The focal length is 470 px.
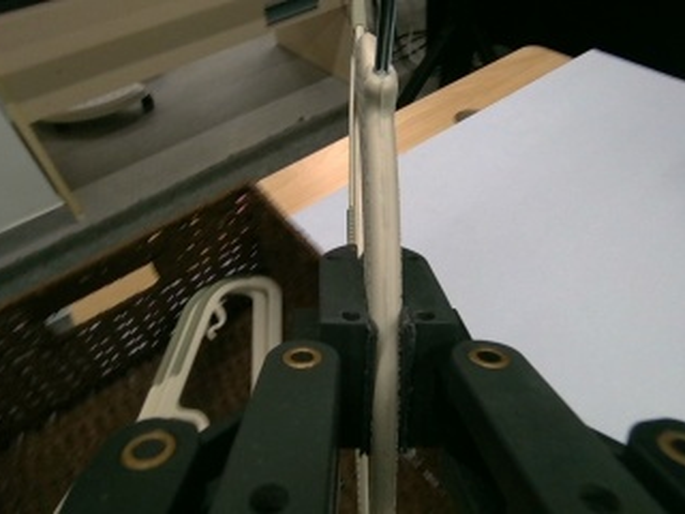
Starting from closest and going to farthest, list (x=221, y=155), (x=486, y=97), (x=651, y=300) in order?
1. (x=651, y=300)
2. (x=486, y=97)
3. (x=221, y=155)

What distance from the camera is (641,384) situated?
360mm

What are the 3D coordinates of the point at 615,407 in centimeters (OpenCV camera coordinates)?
(20.0, 11.1, 34.8)

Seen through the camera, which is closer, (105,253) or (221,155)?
(105,253)

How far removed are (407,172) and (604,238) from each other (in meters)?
0.212

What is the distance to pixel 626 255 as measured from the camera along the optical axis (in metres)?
0.445

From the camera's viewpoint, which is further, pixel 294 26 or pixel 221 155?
pixel 294 26

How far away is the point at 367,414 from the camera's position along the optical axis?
8.2 centimetres

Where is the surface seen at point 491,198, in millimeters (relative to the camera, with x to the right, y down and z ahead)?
(159, -63, 506)

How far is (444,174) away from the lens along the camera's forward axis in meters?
0.535

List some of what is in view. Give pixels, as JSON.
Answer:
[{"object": "cream hanger", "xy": [377, 215]}]

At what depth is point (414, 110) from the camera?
661 mm

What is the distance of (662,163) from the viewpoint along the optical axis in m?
0.533

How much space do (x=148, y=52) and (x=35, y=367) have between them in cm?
124.0

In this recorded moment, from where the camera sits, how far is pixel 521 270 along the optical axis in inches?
17.23

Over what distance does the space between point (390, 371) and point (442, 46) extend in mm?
1673

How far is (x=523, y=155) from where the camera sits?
552 mm

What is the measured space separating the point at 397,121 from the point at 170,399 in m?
0.482
